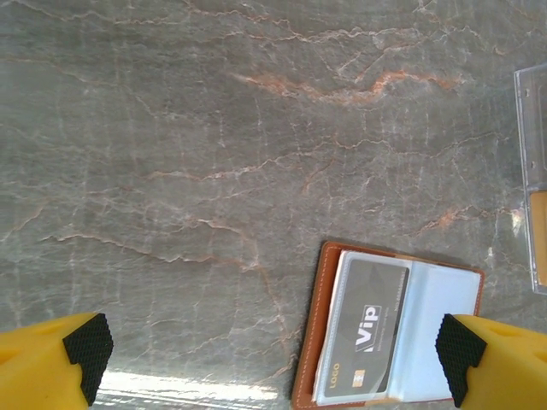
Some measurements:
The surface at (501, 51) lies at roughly 26.6 cm from the camera.
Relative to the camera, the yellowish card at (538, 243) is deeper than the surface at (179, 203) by 11.9 cm.
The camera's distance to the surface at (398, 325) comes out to 22.6 cm.
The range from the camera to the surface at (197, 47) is 16.9 cm.
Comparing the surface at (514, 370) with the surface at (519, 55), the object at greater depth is the surface at (519, 55).
